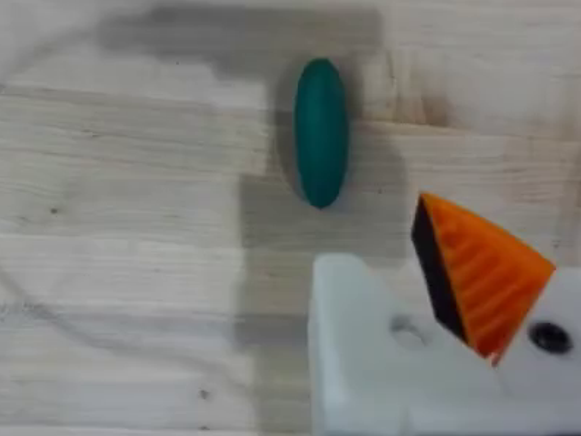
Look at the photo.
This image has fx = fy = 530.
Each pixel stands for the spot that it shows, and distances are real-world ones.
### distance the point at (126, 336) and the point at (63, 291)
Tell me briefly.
roughly 0.050m

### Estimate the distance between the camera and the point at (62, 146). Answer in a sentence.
The point at (62, 146) sits about 0.334m away.

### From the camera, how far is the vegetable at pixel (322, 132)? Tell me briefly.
Close to 0.316m.

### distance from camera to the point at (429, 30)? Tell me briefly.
0.350m.

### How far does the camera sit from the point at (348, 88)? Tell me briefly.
Estimated at 0.349m.

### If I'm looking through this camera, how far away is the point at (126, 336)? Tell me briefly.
Around 0.353m.

